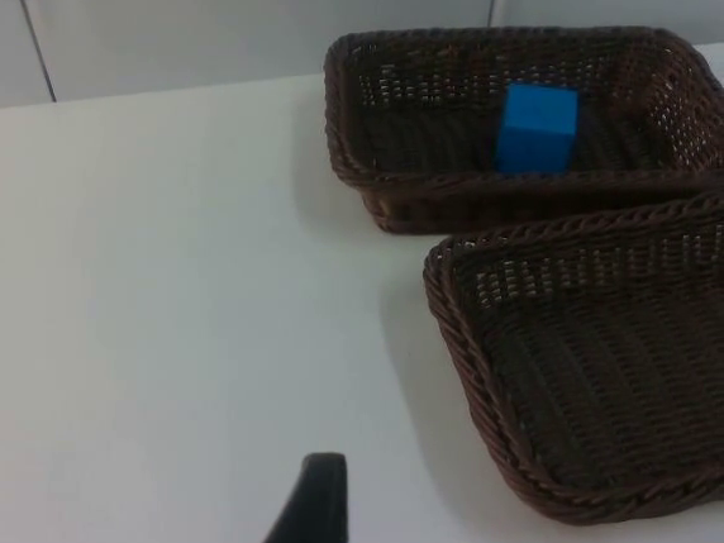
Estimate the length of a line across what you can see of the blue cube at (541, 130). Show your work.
Real span ≈ 5.1 cm
Edge pixels: (501, 126), (575, 134)
Span in pixels = √((575 - 501)² + (134 - 126)²) = 74 px
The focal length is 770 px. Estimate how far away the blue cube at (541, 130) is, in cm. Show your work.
Depth = focal length · real span / span in pixels = 770 · 5.1 / 74 = 53.1 cm
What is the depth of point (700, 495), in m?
0.374
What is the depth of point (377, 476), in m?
0.445
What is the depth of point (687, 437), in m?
0.446
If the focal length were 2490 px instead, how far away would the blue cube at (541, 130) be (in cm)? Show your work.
Depth = focal length · real span / span in pixels = 2490 · 5.1 / 74 = 171.6 cm
